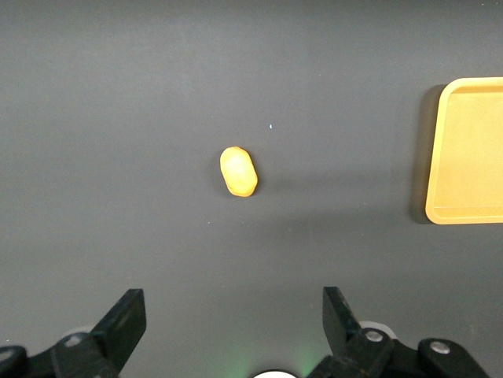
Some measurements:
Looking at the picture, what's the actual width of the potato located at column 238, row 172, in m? 0.058 meters
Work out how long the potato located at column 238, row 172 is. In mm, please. Probably 95 millimeters.
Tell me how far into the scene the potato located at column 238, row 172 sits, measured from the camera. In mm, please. The camera is 527 millimeters from the potato located at column 238, row 172.
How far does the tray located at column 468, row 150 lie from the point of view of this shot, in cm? About 56.7 centimeters from the camera.
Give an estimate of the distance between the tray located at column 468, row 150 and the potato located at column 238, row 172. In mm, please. Around 433 millimeters.
